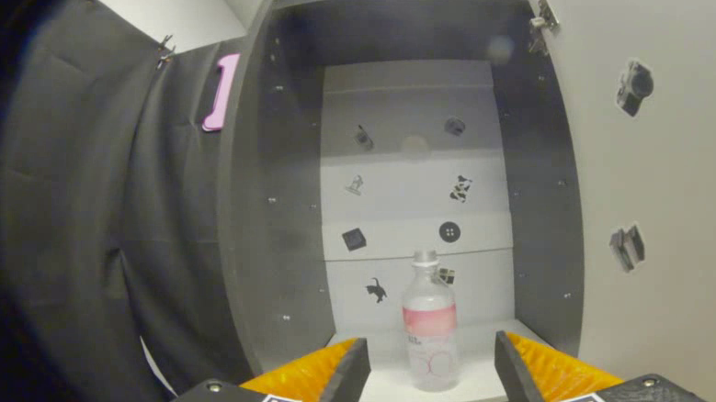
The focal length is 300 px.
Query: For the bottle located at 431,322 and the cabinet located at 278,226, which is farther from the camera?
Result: cabinet
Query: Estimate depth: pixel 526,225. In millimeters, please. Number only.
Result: 432
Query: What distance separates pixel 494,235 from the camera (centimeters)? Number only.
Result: 51.2
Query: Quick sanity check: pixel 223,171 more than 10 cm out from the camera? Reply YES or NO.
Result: YES
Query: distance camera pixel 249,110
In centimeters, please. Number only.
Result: 31.3
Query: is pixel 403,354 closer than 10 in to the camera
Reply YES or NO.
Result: NO
